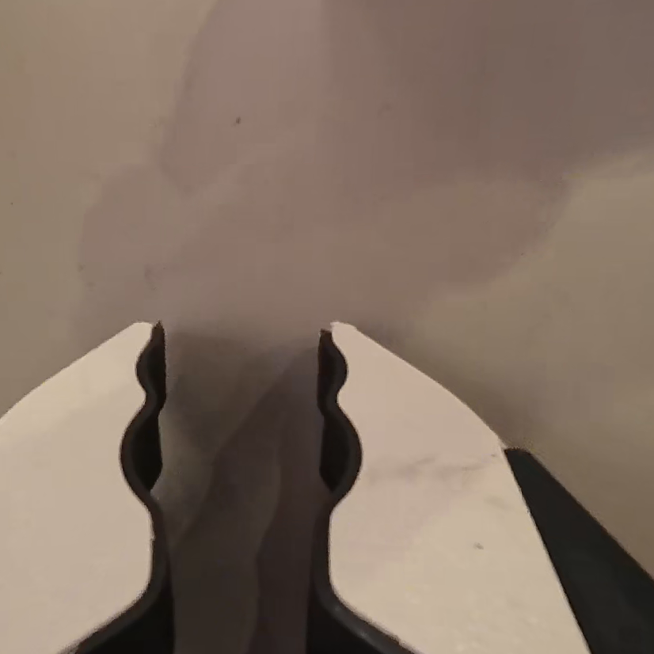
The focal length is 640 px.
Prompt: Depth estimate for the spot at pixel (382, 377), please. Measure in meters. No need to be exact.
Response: 0.11 m

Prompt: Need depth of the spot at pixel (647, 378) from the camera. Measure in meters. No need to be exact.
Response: 0.15 m

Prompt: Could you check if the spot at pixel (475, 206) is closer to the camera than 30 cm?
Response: yep

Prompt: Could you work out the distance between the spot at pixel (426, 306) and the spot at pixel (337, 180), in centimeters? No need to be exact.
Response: 4 cm

